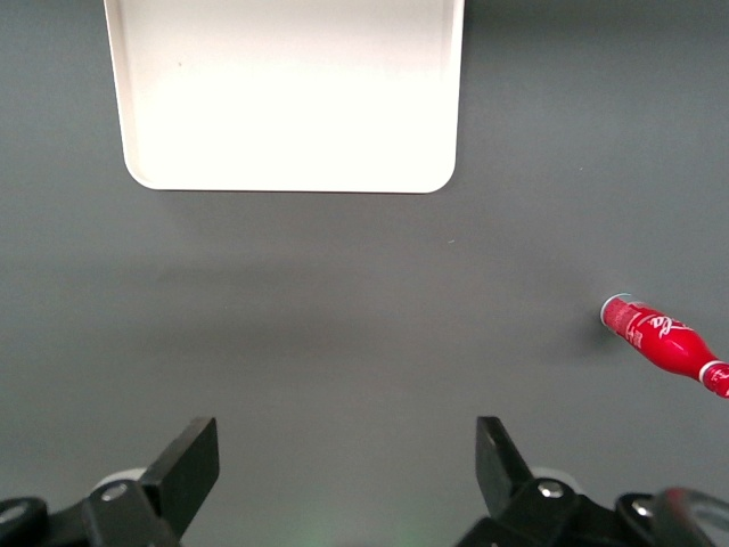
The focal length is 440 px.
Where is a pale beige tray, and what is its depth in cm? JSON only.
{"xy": [285, 91], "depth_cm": 48.6}
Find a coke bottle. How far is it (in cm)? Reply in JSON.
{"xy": [668, 342], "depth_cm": 43.7}
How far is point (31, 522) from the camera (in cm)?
9.0
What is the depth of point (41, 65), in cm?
47.7
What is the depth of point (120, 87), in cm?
47.5
